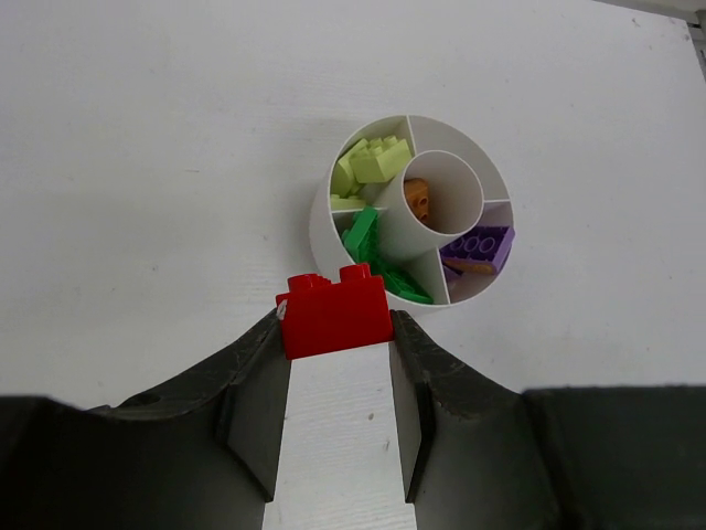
**If this shot were printed on clear film and looked at from the front, would the purple brick located at [481, 251] appear on the left or right of the red lego located at [327, 317]?**
right

**Suppose a toss meant for the purple brick located at [481, 251] hit the red lego located at [327, 317] instead. Did it go wide to the left or right of the target, as seen by the camera?**
left

**Using a depth slice that isolates whichever of the purple brick located at [481, 251] and the red lego located at [327, 317] is nearer, would the slice exclude the red lego located at [327, 317]?**
no

